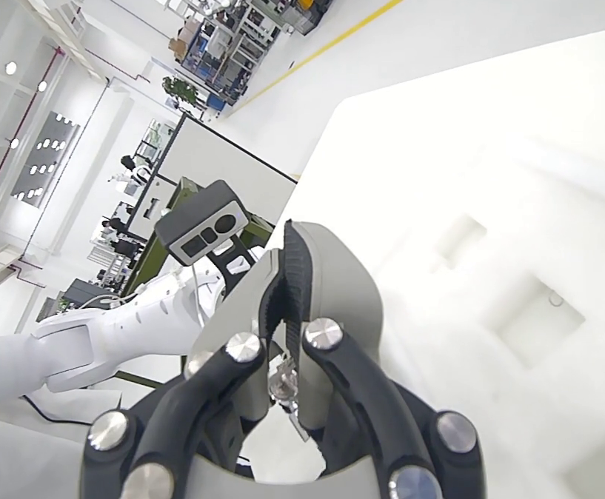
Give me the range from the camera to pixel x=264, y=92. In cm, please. 443.9 cm
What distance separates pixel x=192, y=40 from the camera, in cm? 528.3 cm
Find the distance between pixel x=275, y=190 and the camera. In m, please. 1.785 m
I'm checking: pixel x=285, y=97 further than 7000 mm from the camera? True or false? false
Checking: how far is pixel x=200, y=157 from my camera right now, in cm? 172.2 cm
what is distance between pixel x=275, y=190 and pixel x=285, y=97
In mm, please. 2284 mm
